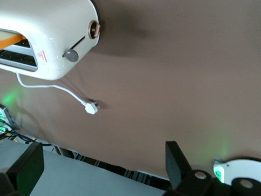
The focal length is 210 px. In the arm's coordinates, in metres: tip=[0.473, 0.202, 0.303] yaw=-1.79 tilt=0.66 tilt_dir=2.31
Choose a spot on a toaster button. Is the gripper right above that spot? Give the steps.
Toaster button: pixel (71, 54)
Spot straight below the gripper: (181, 2)
Gap right in the picture ≈ -0.150 m
Gap up in the picture ≈ -0.058 m
Picture right, in the arm's axes = (cos(yaw), sin(yaw)) = (cos(-1.79), sin(-1.79)) = (-0.217, -0.976)
Picture up, in the arm's axes = (-sin(yaw), cos(yaw)) = (0.976, -0.217)
Move = gap right · picture right + gap up · picture up = -0.150 · (-0.217, -0.976) + (-0.058) · (0.976, -0.217) = (-0.024, 0.159) m
Target = tip + move = (0.473, 0.202) + (-0.024, 0.159) = (0.449, 0.361) m
Distance to move = √((-0.024)² + 0.159²) = 0.161 m
Lined up (within 0.02 m)? 0.161 ≥ 0.02, so no
